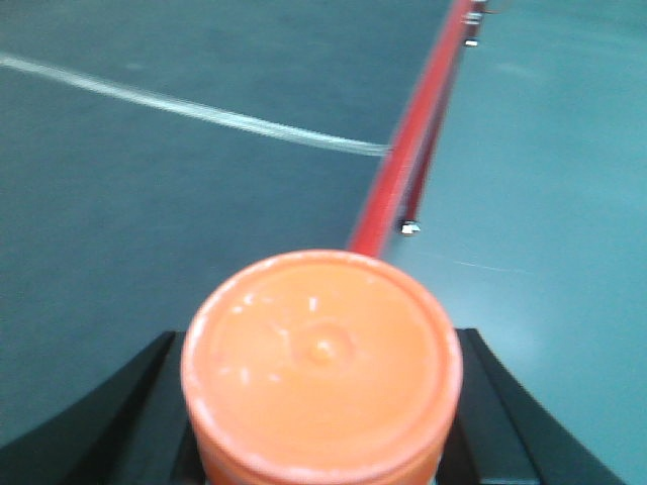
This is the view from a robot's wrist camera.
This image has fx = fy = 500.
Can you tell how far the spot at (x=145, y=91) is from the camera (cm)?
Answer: 86.1
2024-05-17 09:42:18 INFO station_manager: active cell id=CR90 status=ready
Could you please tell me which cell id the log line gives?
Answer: CR90
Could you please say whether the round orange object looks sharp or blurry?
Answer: Somewhat blurry
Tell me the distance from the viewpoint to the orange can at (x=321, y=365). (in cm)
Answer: 8.9
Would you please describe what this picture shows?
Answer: A close-up of a round orange object between dark gripper parts, with a red bar and blue-green surfaces behind it.
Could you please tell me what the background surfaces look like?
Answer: There is a dark blue-gray surface with a pale line across it on the left and a smoother teal surface on the right.
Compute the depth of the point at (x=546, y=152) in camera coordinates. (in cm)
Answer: 198.8
